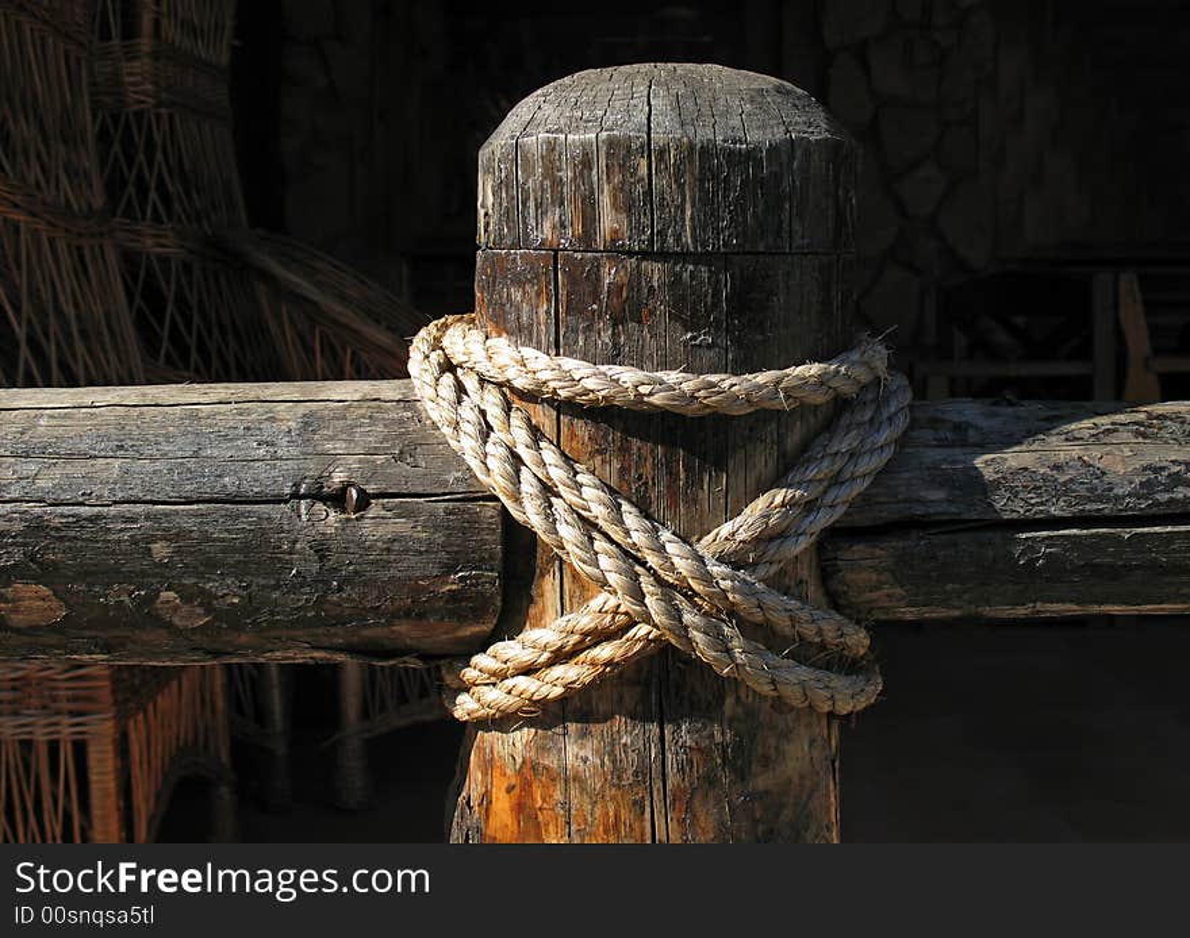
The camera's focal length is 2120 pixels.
How long is the rounded top of post at column 667, row 166 in actual size (centimeters)? I'd say 15.4 centimetres.
